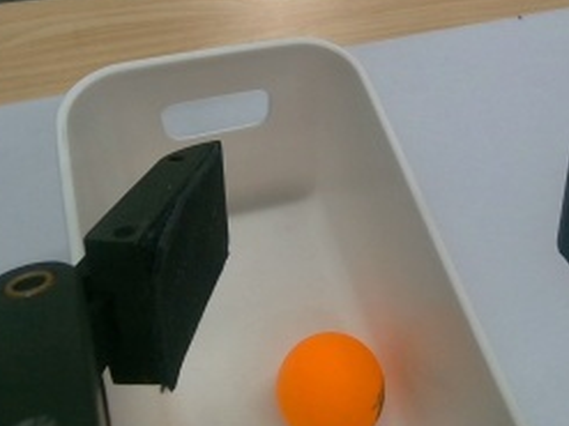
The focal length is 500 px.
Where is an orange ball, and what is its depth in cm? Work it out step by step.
Location: (330, 374)
Endpoints: (277, 388), (383, 388)
Span in the image = 383 - 277 = 106 px
Real span ≈ 4.3 cm
Distance = focal length · real span / span in the image = 500 · 4.3 / 106 = 20.3 cm
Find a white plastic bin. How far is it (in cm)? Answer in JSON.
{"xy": [337, 265], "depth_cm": 24.1}
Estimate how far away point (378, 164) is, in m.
0.173
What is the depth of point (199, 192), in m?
0.085
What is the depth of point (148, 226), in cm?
7.0
